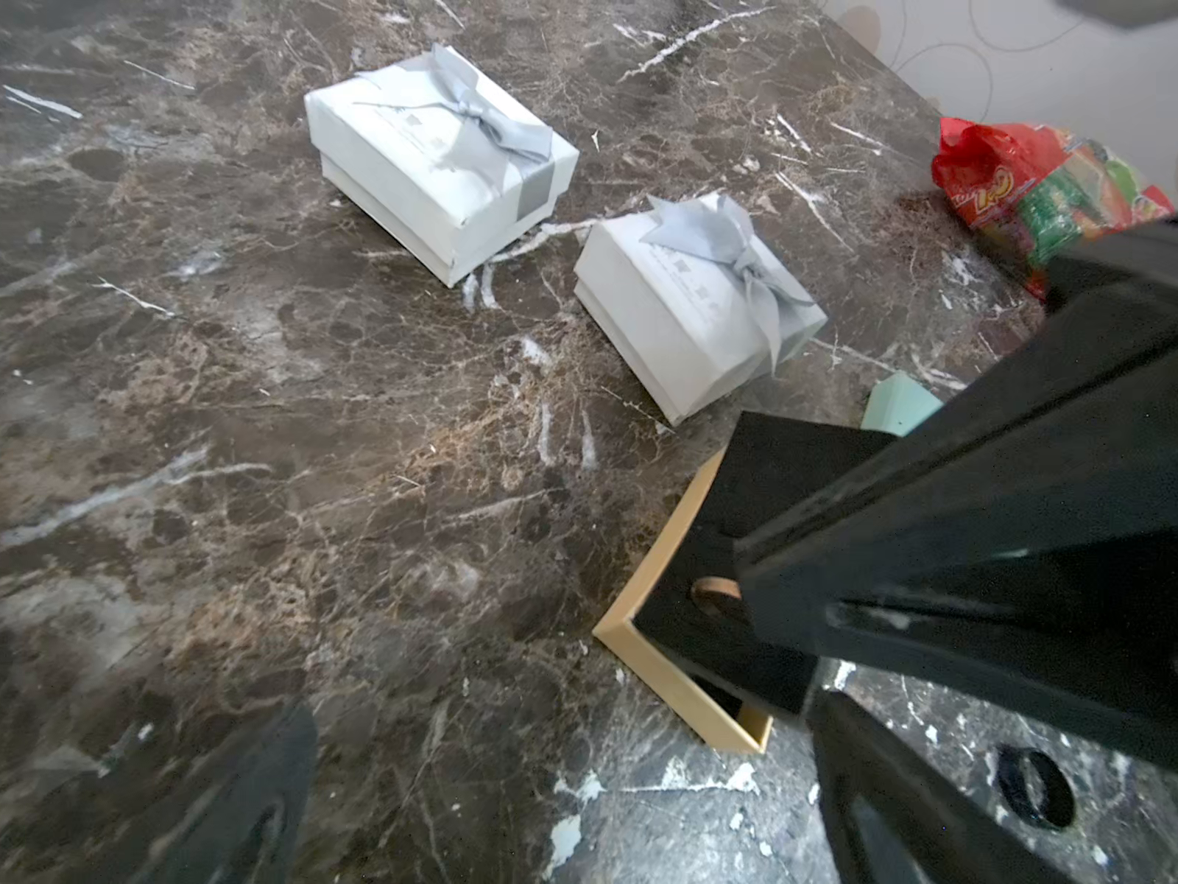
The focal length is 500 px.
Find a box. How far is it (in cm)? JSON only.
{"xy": [451, 191], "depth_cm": 17.3}
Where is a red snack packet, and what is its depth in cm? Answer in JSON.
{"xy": [1040, 188], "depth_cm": 32.6}
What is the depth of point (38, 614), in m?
0.119
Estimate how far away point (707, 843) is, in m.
0.139
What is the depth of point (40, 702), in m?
0.113
